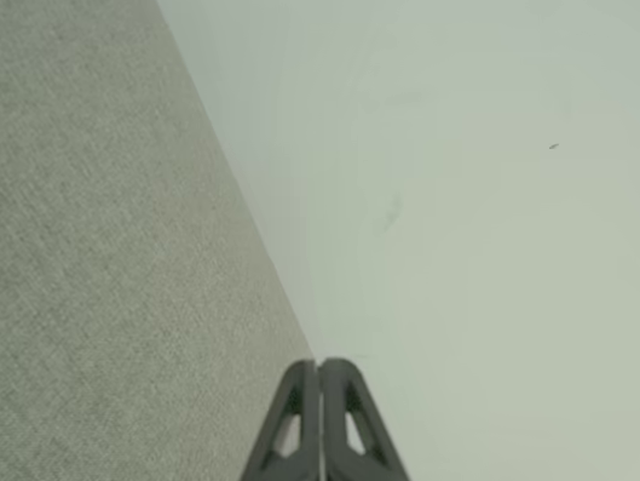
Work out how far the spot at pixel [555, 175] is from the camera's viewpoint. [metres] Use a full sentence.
The estimated depth of the spot at pixel [555, 175] from the camera is 0.598 m.
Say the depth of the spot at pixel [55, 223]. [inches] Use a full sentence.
The camera sees the spot at pixel [55, 223] at a depth of 8.1 in.
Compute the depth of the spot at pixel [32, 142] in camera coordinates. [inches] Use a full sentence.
The estimated depth of the spot at pixel [32, 142] from the camera is 8.2 in.
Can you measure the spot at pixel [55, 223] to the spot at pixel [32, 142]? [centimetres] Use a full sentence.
Measured in 3D, the distance from the spot at pixel [55, 223] to the spot at pixel [32, 142] is 2.9 cm.
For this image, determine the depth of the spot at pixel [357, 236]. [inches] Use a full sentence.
The spot at pixel [357, 236] is at a depth of 25.1 in.
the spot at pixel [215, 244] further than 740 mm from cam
No.
